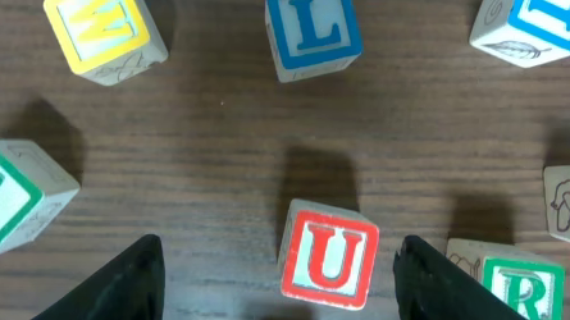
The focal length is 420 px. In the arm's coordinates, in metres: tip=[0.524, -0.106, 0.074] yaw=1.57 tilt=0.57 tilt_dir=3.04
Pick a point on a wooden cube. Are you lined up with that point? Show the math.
Wooden cube: pixel (313, 28)
Where the gripper would land: (263, 214)
Gap right in the image ≈ 0.017 m
Gap up in the image ≈ 0.070 m
Image right, in the arm's axes = (cos(yaw), sin(yaw)) = (cos(1.57), sin(1.57)) = (0.001, 1.000)
Image up, in the arm's axes = (-sin(yaw), cos(yaw)) = (-1.000, 0.001)
Move = gap right × image right + gap up × image up = 0.017 × (0.001, 1.000) + 0.070 × (-1.000, 0.001) = (-0.070, 0.017) m
New position = tip + move = (0.524, -0.106) + (-0.070, 0.017) = (0.454, -0.089) m
Distance to move = √((-0.070)² + 0.017²) = 0.072 m
Lined up (within 0.02 m)? 0.072 ≥ 0.02, so no
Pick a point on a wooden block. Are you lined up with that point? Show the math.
Wooden block: pixel (537, 10)
Where the gripper would land: (263, 214)
Gap right in the image ≈ 0.101 m
Gap up in the image ≈ 0.078 m
Image right, in the arm's axes = (cos(yaw), sin(yaw)) = (cos(1.57), sin(1.57)) = (0.001, 1.000)
Image up, in the arm's axes = (-sin(yaw), cos(yaw)) = (-1.000, 0.001)
Move = gap right × image right + gap up × image up = 0.101 × (0.001, 1.000) + 0.078 × (-1.000, 0.001) = (-0.078, 0.101) m
New position = tip + move = (0.524, -0.106) + (-0.078, 0.101) = (0.446, -0.005) m
Distance to move = √((-0.078)² + 0.101²) = 0.128 m
Lined up (within 0.02 m)? 0.128 ≥ 0.02, so no
